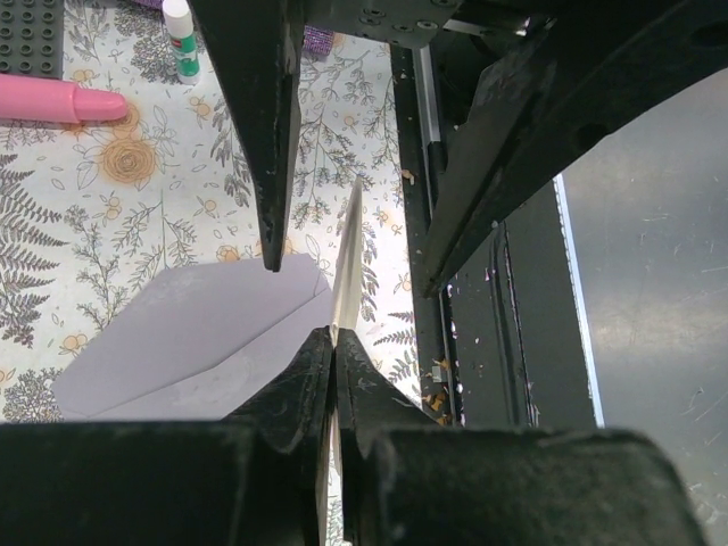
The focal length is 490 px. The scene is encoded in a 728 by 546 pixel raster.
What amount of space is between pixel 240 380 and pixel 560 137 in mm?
316

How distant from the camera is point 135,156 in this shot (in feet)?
1.304

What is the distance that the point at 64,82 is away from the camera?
1.216 ft

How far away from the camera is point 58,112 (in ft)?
1.216

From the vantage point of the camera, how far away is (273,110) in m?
0.111

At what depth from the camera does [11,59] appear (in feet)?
1.266

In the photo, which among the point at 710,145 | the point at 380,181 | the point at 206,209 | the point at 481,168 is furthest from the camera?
the point at 710,145

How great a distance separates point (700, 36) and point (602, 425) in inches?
16.10

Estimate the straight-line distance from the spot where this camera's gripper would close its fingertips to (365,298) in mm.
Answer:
262

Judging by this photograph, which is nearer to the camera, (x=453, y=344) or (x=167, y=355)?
(x=167, y=355)

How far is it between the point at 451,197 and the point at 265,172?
0.060 metres

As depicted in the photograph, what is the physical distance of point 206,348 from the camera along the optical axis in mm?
371

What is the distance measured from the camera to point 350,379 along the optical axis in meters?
0.100

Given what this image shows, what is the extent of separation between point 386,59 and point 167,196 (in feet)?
0.801

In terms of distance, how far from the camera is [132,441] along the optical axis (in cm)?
3.2

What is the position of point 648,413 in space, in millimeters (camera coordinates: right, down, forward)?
(250, 124, 437)

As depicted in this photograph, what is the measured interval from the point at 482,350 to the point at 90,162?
1.187ft

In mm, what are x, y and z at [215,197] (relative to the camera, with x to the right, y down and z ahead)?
(-124, -63, 404)

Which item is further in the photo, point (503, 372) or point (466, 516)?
point (503, 372)

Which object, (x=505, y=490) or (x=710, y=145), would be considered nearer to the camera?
(x=505, y=490)

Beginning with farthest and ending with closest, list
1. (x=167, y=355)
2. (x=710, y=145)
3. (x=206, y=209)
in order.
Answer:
(x=710, y=145) → (x=206, y=209) → (x=167, y=355)

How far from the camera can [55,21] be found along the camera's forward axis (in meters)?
0.404

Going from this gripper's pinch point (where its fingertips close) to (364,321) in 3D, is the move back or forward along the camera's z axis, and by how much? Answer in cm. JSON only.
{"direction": "forward", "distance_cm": 25.7}

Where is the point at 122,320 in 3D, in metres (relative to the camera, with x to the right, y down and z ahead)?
(-0.185, 0.036, 0.364)

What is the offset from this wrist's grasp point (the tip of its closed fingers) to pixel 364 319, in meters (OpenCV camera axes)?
(0.009, 0.018, 0.257)

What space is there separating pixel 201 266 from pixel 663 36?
1.160ft

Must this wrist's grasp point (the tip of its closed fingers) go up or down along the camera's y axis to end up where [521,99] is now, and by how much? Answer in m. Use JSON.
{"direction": "up", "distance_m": 0.060}
